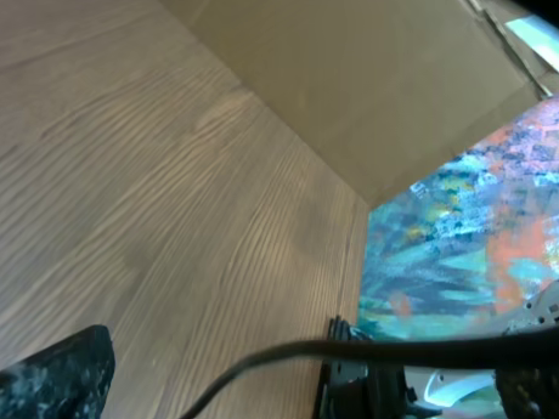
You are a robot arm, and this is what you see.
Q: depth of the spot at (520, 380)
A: 0.081 m from the camera.
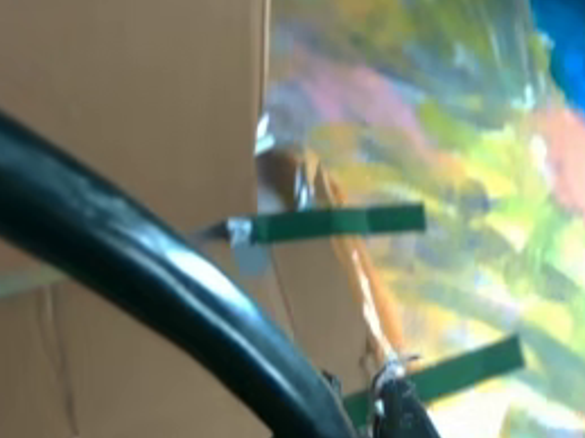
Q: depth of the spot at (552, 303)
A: 1.105 m from the camera.
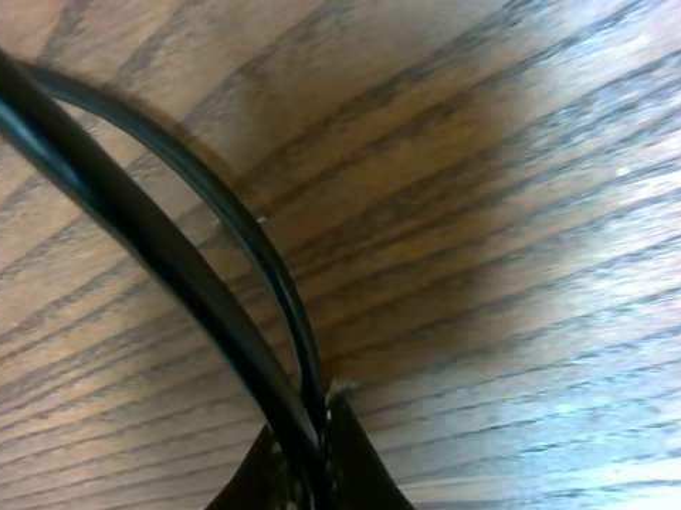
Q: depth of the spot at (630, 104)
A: 0.071 m from the camera.
